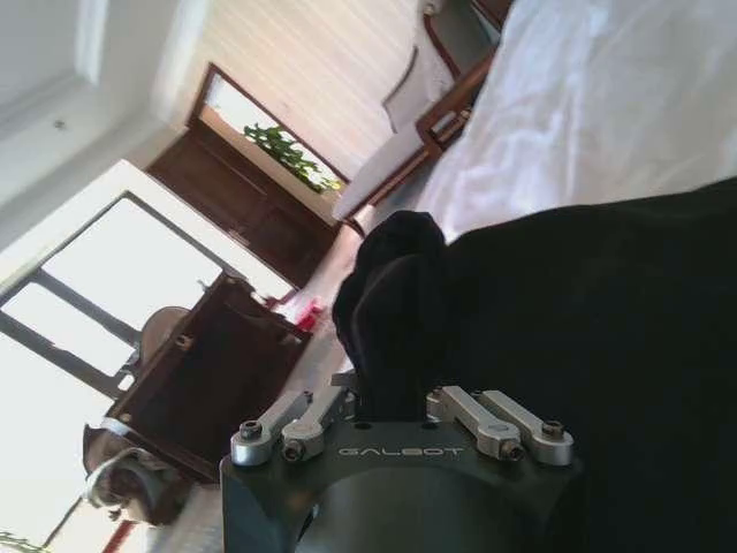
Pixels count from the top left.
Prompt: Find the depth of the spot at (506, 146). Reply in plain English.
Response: The range from the camera to the spot at (506, 146) is 55 centimetres.

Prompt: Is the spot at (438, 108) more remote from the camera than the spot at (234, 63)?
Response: no

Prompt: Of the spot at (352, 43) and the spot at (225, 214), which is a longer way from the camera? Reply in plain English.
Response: As for the spot at (352, 43) and the spot at (225, 214), the farther away is the spot at (225, 214).

